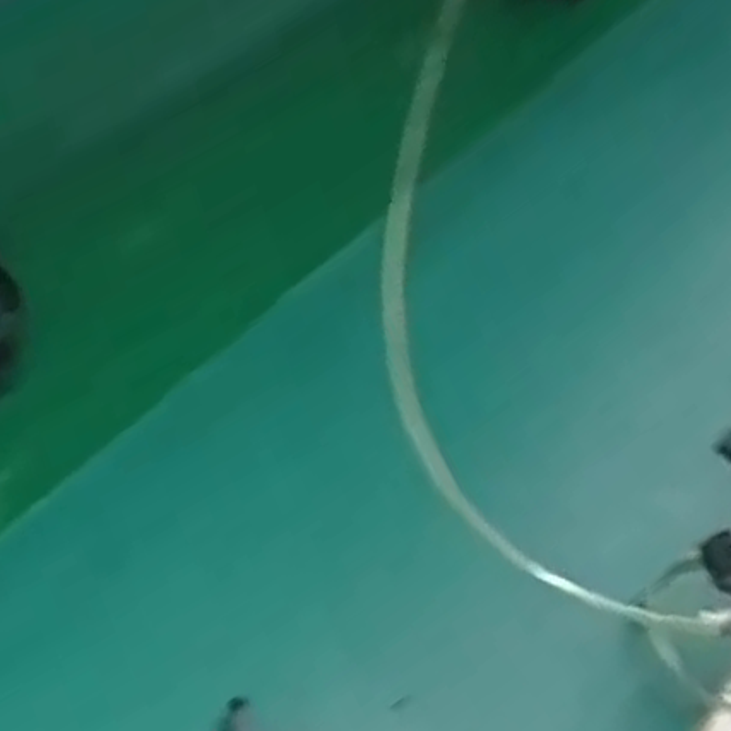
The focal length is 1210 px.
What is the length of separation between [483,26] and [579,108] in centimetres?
11.6

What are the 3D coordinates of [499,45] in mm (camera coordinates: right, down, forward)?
(122, -292, 1095)

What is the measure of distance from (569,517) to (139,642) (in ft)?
1.733

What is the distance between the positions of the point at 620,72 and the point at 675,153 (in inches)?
3.95

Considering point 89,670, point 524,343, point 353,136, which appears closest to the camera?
point 89,670

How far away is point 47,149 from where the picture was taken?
864 mm

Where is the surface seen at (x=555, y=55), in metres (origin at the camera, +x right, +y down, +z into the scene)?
(0.174, -0.283, 1.095)

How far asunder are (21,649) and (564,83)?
0.695 meters

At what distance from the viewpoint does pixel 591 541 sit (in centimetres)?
108.5

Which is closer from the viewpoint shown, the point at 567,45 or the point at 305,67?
the point at 305,67

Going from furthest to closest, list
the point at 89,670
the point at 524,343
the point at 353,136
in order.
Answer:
the point at 524,343 → the point at 353,136 → the point at 89,670

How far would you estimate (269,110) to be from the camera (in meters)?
0.807

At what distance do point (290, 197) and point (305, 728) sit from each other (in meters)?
0.347

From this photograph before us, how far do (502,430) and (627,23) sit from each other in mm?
398

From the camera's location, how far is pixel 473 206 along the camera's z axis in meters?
1.090

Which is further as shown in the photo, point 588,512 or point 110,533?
point 588,512

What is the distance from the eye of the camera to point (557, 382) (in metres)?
1.057

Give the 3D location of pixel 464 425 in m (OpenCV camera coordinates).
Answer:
(0.091, 0.055, 1.119)

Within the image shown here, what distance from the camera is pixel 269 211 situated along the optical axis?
32.12 inches

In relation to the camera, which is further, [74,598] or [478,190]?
[478,190]

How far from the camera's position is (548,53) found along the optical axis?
109.6cm

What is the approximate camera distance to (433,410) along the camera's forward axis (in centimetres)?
113.0

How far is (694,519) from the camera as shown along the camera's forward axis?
0.986m
